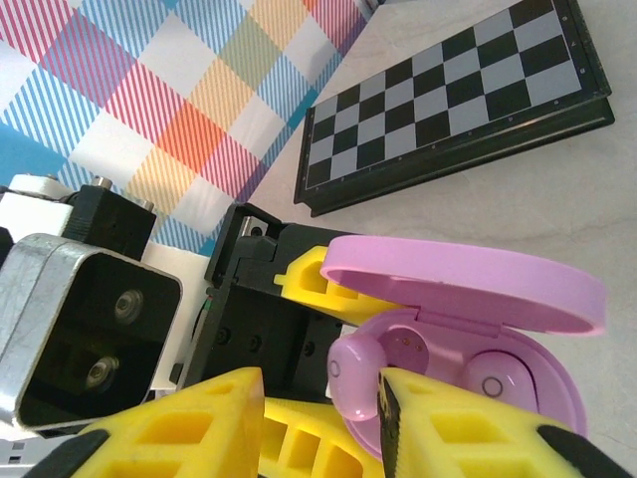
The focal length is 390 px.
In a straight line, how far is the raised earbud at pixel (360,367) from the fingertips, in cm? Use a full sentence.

From the fingertips, the distance to the raised earbud at pixel (360,367) comes to 1.3 centimeters.

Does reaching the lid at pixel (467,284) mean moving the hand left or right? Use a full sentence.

The lid at pixel (467,284) lies to the gripper's right.

